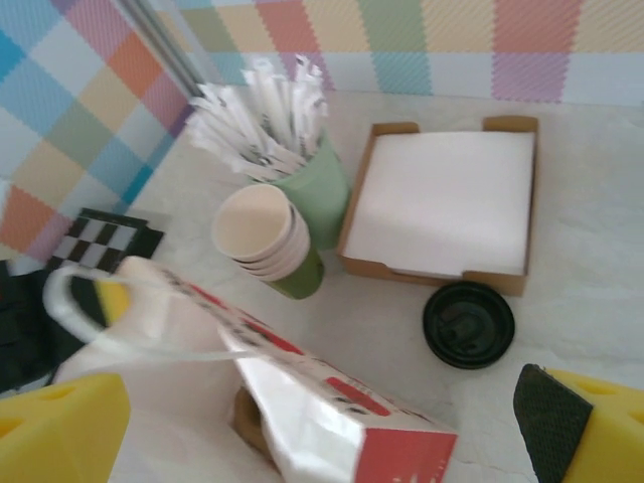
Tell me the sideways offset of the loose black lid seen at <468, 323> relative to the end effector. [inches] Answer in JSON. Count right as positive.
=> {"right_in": 6.2}
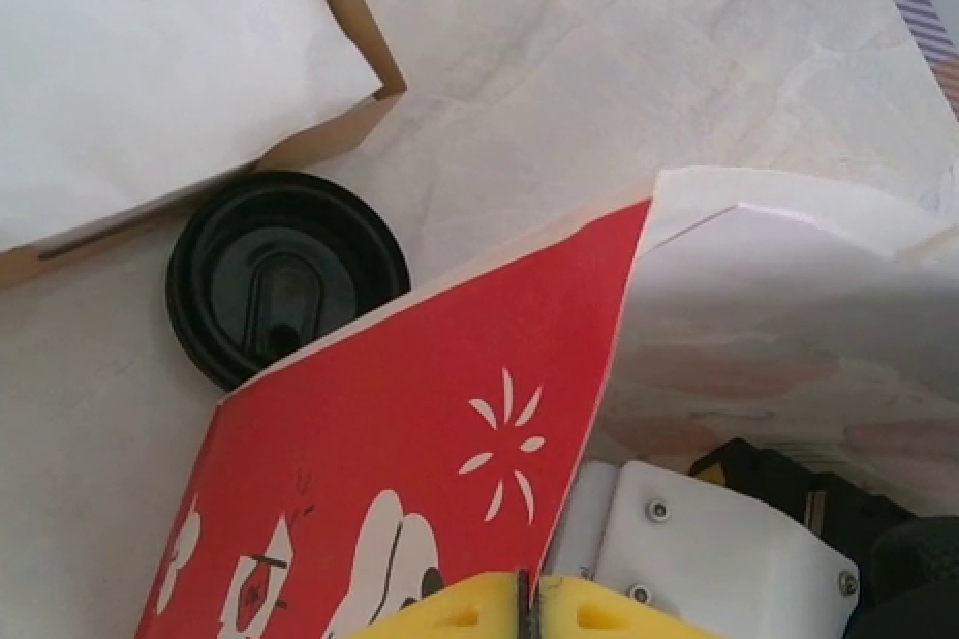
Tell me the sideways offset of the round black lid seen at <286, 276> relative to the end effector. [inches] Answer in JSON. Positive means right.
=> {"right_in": -3.7}
